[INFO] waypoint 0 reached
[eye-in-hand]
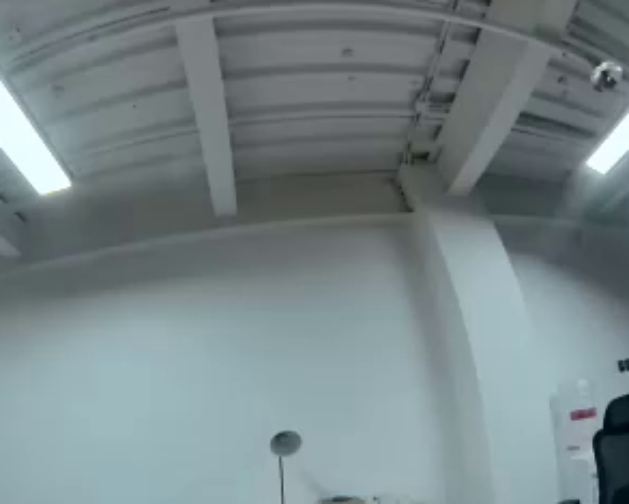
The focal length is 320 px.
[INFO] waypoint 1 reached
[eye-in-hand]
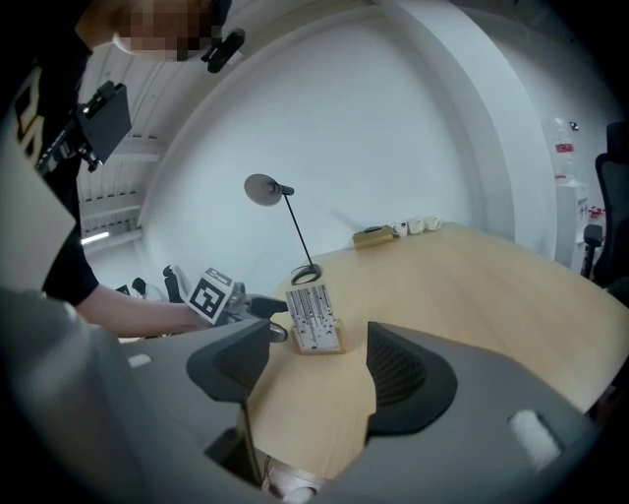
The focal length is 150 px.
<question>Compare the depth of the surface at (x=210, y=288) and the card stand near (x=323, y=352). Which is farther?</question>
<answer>In terms of distance to the camera, between the surface at (x=210, y=288) and the card stand near (x=323, y=352) the larger belongs to the card stand near (x=323, y=352).</answer>
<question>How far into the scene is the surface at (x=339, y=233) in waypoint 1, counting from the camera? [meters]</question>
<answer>The surface at (x=339, y=233) in waypoint 1 has a depth from the camera of 0.99 m.</answer>
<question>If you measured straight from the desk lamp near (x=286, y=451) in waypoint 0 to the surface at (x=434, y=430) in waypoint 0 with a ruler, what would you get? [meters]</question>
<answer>From the desk lamp near (x=286, y=451) in waypoint 0 to the surface at (x=434, y=430) in waypoint 0 it is 1.04 m.</answer>
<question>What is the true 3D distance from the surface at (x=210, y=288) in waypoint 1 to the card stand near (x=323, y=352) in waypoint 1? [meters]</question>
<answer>The straight-line distance between the surface at (x=210, y=288) in waypoint 1 and the card stand near (x=323, y=352) in waypoint 1 is 0.23 m.</answer>
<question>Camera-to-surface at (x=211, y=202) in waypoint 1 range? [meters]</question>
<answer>The depth of the surface at (x=211, y=202) in waypoint 1 is 1.29 m.</answer>
